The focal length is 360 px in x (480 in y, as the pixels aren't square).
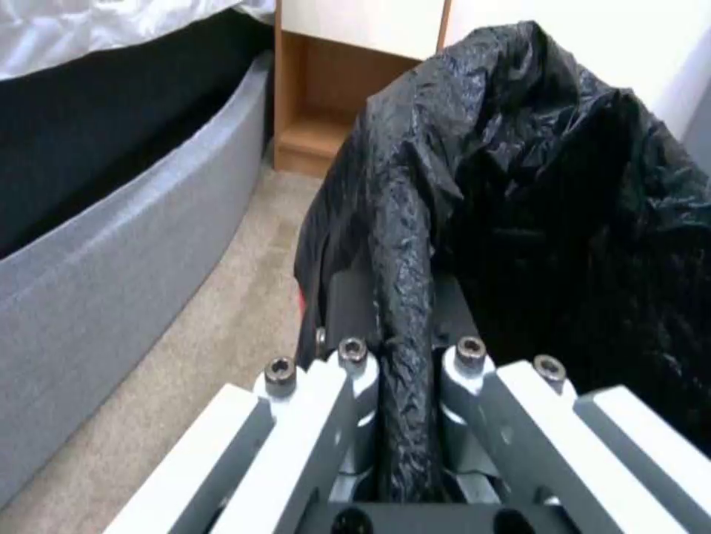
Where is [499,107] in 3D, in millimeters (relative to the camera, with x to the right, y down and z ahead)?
(62, -51, 157)

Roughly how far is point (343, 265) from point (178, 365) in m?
0.494

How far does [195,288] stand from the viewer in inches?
25.07

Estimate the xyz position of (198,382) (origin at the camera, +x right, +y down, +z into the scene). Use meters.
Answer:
(-0.229, 0.128, 0.524)

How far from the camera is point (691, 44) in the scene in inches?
40.79

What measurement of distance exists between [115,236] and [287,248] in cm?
35.5

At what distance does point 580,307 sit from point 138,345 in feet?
1.803

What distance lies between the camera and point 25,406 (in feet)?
1.249

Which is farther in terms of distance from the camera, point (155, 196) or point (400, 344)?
point (155, 196)

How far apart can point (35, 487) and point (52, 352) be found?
118mm

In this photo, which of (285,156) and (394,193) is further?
(285,156)

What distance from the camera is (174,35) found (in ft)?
1.808

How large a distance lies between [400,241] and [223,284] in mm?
616

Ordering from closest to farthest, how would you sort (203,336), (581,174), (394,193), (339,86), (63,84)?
(394,193) < (581,174) < (63,84) < (203,336) < (339,86)

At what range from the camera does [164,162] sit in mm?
548

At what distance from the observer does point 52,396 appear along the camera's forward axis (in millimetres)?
407

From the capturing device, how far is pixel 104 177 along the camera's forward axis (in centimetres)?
45.4

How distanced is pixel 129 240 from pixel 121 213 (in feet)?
0.092

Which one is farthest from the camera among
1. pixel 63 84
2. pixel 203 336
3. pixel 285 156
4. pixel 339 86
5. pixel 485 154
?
pixel 339 86

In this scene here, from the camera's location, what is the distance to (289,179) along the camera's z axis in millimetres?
970

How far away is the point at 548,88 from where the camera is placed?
0.163 meters

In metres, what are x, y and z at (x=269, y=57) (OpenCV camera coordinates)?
(-0.228, -0.411, 0.957)

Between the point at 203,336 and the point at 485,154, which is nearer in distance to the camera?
the point at 485,154
